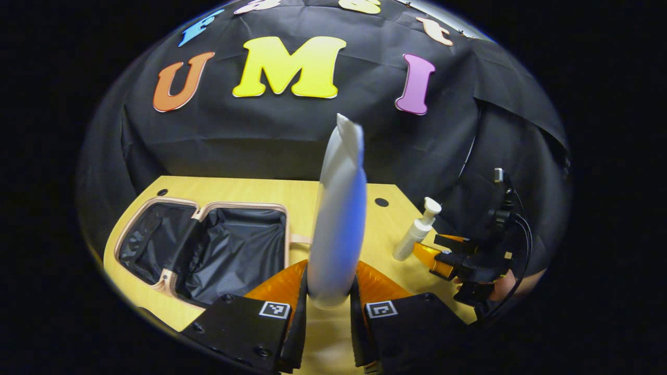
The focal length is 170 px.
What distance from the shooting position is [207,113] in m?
0.372

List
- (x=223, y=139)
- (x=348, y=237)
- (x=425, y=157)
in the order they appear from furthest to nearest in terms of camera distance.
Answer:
(x=425, y=157) > (x=223, y=139) > (x=348, y=237)

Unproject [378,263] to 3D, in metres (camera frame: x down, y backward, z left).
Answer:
(0.188, -0.325, -0.102)

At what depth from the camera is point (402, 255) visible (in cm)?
32.6

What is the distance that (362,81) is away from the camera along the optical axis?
0.413 m

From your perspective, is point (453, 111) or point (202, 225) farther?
point (453, 111)

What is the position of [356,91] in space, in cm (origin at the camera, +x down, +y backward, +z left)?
(-34.9, -43.2, -7.4)

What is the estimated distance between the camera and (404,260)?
334 millimetres

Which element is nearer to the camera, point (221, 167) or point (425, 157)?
point (221, 167)

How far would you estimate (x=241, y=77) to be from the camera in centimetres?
33.7

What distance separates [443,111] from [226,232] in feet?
2.826

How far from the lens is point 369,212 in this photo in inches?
19.40

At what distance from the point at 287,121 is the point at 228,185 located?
12.38 inches

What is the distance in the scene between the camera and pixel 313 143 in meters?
0.509

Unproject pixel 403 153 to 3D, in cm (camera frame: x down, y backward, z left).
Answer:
(-15.7, -58.4, -27.1)

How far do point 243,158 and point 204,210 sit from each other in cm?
26.7

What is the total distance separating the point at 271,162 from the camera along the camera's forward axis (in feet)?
1.708

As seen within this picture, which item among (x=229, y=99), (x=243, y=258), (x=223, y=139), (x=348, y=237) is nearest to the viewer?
(x=348, y=237)

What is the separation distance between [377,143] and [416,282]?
0.497m

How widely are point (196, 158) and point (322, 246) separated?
638mm

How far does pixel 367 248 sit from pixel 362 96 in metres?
0.503

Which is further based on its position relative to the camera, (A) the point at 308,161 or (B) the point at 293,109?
(A) the point at 308,161

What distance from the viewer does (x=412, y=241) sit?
0.972 feet
